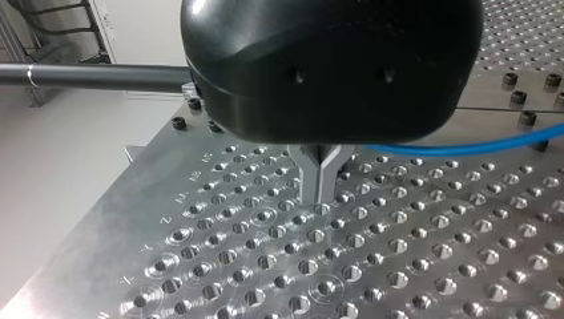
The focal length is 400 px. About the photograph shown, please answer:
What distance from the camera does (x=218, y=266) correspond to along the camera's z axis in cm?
19.4

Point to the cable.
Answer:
(466, 148)

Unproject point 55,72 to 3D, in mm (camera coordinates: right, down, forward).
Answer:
(-276, -115, 488)

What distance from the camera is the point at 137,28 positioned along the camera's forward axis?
1664 mm

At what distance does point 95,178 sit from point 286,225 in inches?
55.37

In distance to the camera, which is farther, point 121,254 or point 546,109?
point 546,109

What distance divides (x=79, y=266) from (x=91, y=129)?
66.64 inches

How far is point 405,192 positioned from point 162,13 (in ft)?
5.261

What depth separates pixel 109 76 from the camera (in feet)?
1.546

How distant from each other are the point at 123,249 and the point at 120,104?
1.840 metres

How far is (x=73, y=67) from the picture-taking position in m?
0.485

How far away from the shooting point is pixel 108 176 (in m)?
1.452

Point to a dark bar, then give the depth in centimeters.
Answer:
(93, 76), 47.6 centimeters

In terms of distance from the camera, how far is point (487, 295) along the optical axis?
6.72 inches

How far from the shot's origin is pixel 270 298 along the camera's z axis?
178mm

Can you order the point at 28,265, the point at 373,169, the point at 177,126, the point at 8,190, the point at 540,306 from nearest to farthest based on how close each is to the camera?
1. the point at 540,306
2. the point at 373,169
3. the point at 177,126
4. the point at 28,265
5. the point at 8,190

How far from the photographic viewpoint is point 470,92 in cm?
31.0

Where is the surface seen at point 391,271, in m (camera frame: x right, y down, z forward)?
(0.048, 0.047, 0.184)

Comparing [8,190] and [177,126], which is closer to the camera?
[177,126]
